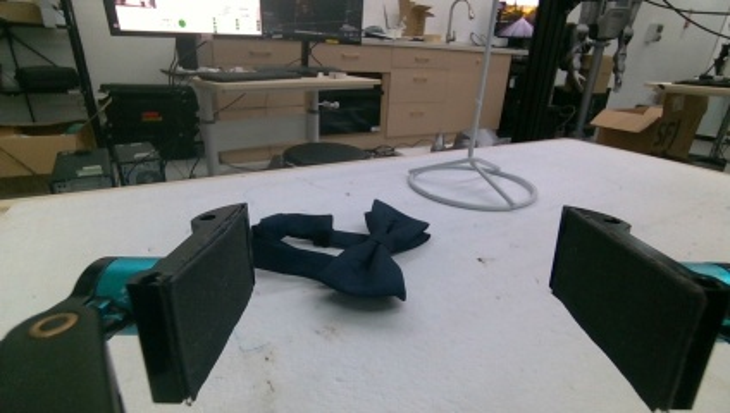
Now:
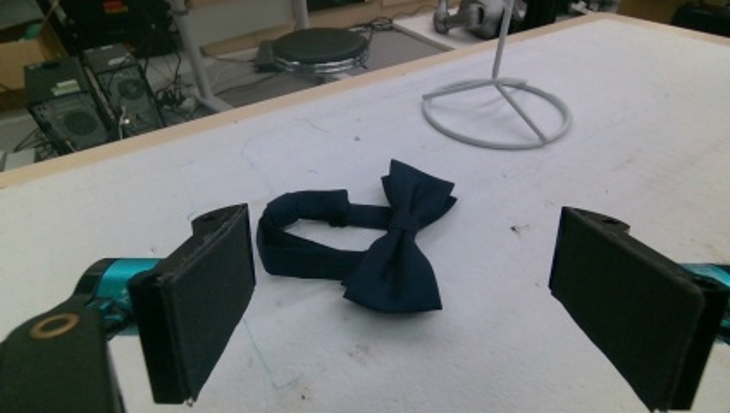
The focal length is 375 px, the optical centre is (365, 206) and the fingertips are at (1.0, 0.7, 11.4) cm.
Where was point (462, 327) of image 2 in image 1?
[425, 321]
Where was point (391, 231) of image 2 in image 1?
[367, 241]
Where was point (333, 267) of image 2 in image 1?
[312, 264]
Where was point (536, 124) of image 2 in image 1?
[506, 194]
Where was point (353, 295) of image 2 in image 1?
[328, 280]
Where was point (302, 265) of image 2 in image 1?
[284, 261]
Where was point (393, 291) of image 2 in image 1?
[364, 280]
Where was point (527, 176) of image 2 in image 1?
[496, 227]
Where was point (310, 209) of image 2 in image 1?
[298, 228]
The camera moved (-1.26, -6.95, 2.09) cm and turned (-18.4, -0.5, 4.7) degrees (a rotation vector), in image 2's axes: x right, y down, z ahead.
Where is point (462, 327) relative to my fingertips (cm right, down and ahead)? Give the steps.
In image 1: (425, 321)
Lens distortion: small
With the camera's turn undone = (425, 321) rotated by (18.4, 0.5, -4.7) degrees = (430, 192)
Shift in y = 192 − 327 = -135 px
Pixels from centre = 192 − 206 = -14 px
Depth = (focal length × move down − pixels from centre × move ahead) / shift = (375 × (-6.95) − (-14) × 2.09) / (-135) = (-2606.25 − (-29.26)) / (-135) = -2576.99 / (-135) = 19.1 cm
Right of the camera = (x − centre x) × depth / focal length = (462 − 365) × 19.1 / 375 = 4.9 cm
Down from the camera = (y − centre y) × depth / focal length = (327 − 206) × 19.1 / 375 = 6.2 cm
Offset = (right, down, depth) − fingertips = (4.9, 6.2, 19.1) − (1.0, 0.7, 11.4) = (3.9, 5.5, 7.7) cm
Would closing now pinch that exact spot? no
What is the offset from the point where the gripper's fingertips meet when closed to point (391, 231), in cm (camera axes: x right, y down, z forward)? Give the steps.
In image 1: (367, 241)
Lens distortion: small
With the camera's turn undone = (367, 241) rotated by (18.4, 0.5, -4.7) degrees = (368, 119)
Shift in y = 119 − 231 = -112 px
Pixels from centre = 119 − 206 = -87 px
Depth = (focal length × move down − pixels from centre × move ahead) / shift = (375 × (-6.95) − (-87) × 2.09) / (-112) = (-2606.25 − (-181.83)) / (-112) = -2424.42 / (-112) = 21.6 cm
Right of the camera = (x − centre x) × depth / focal length = (391 − 365) × 21.6 / 375 = 1.5 cm
Down from the camera = (y − centre y) × depth / focal length = (231 − 206) × 21.6 / 375 = 1.4 cm
Offset = (right, down, depth) − fingertips = (1.5, 1.4, 21.6) − (1.0, 0.7, 11.4) = (0.5, 0.7, 10.2) cm
Would closing now pinch that exact spot? no
